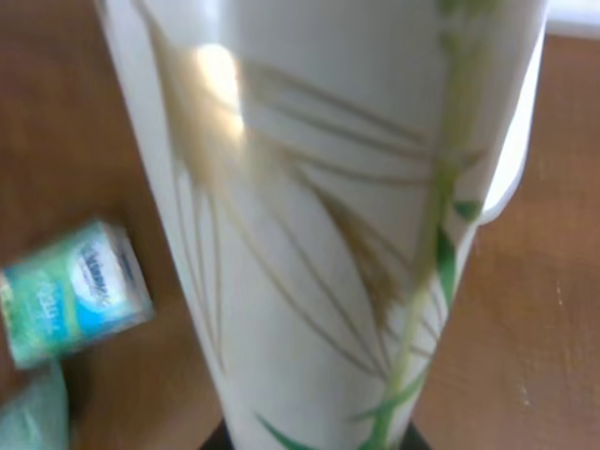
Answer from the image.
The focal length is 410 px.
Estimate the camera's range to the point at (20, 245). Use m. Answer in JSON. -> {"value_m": 0.275}
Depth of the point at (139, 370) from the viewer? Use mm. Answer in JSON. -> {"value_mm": 240}
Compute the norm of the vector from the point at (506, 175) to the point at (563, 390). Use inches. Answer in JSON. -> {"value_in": 4.6}
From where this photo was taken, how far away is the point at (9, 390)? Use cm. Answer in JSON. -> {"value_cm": 25.1}
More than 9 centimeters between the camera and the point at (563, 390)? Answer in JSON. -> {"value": true}
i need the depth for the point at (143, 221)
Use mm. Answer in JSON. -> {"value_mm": 264}
